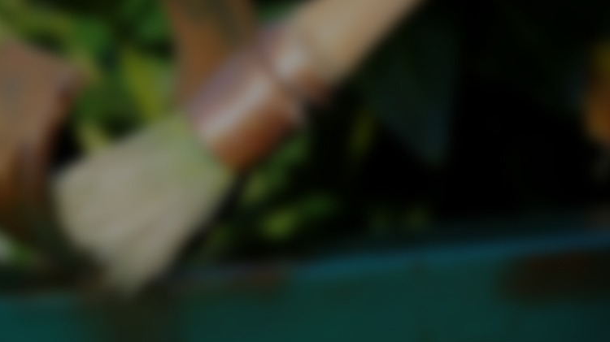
1. is the brush bristles near (141, 201) thinner than 0.03 m across
Nope.
2. Along the viewing direction, how far away is the brush bristles near (141, 201) (meters)? A rough figure will do. Reply in plain English.
That's 0.75 m.
